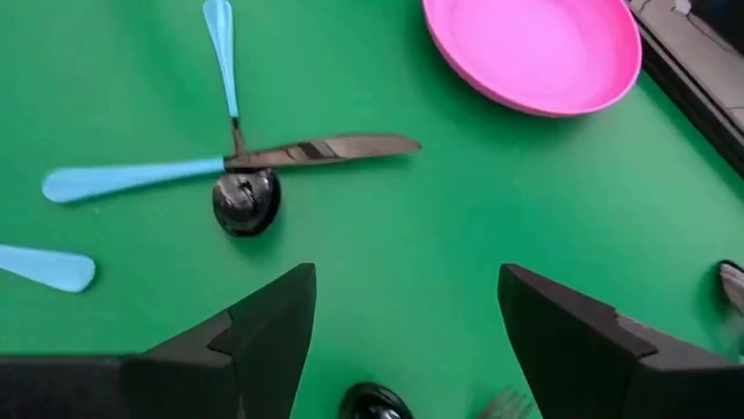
Taking x to grow rightward, would the offset dx = x_object - x_centre for the plate at (535, 52) be negative or positive?
(1) positive
(2) negative
-> 1
With pixel columns counted from the left edge, is the plate at (535, 52)'s column minus the centre column negative or positive?
(1) positive
(2) negative
-> 1
